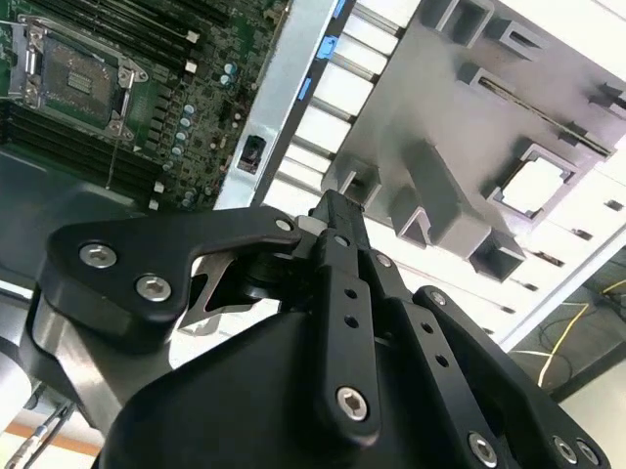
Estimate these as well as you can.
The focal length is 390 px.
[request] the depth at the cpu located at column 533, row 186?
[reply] 353 millimeters
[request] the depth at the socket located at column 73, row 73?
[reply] 317 millimeters
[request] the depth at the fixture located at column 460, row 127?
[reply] 343 millimeters
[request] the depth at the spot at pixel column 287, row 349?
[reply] 78 millimeters
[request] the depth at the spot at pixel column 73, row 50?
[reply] 307 millimeters
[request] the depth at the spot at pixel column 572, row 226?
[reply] 399 millimeters
